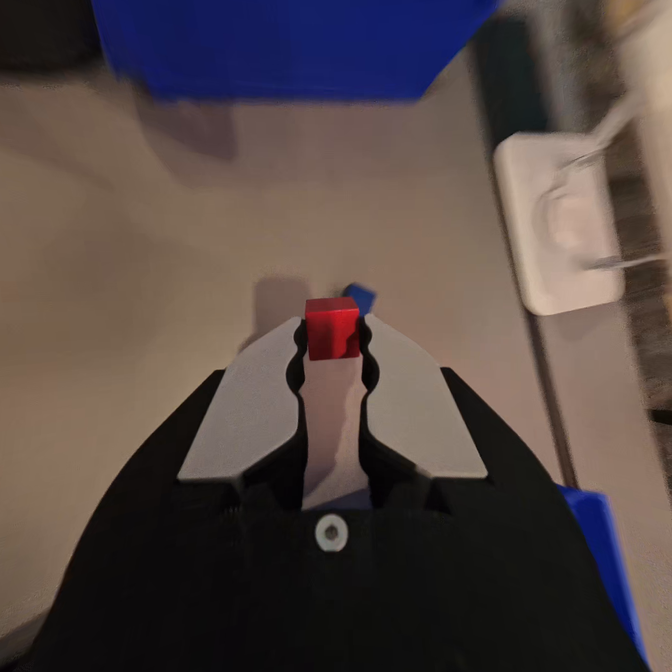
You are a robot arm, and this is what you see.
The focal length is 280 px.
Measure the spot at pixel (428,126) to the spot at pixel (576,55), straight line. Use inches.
85.4 inches

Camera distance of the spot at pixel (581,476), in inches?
13.7 inches

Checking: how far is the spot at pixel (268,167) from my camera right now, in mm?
267 millimeters

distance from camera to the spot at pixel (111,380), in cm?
22.1 centimeters

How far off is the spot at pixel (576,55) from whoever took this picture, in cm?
155.1 centimeters

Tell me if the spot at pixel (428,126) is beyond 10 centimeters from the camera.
yes

